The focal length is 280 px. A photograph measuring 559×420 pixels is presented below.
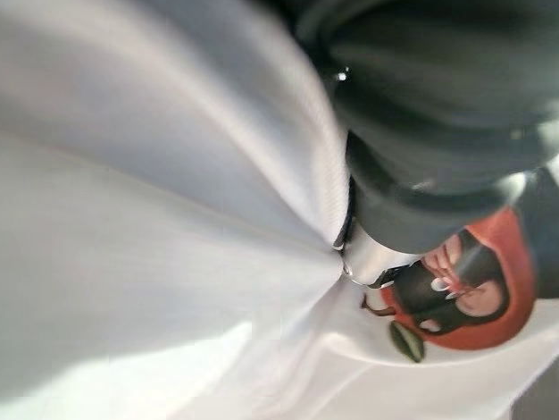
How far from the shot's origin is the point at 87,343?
3.32 inches

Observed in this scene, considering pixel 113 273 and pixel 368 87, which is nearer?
pixel 368 87

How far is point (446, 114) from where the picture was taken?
0.054 meters

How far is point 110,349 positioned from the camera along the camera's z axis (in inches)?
3.43

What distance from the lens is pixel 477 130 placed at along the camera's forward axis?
55 millimetres

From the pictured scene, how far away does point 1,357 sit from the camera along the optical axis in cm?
7.2

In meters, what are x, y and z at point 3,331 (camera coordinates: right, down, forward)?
(-0.072, 0.031, 0.073)

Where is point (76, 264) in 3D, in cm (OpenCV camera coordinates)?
(-5.8, 1.6, 8.2)

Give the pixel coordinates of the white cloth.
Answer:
(156,229)

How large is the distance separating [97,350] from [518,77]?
0.120 m

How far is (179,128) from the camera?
0.074 metres

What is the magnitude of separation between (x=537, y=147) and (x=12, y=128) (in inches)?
4.63

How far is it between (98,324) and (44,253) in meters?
0.026

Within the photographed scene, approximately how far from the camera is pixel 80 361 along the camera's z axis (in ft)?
0.275

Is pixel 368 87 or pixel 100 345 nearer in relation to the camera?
pixel 368 87

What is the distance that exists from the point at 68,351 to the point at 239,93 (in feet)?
0.287

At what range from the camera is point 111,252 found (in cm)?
8.5
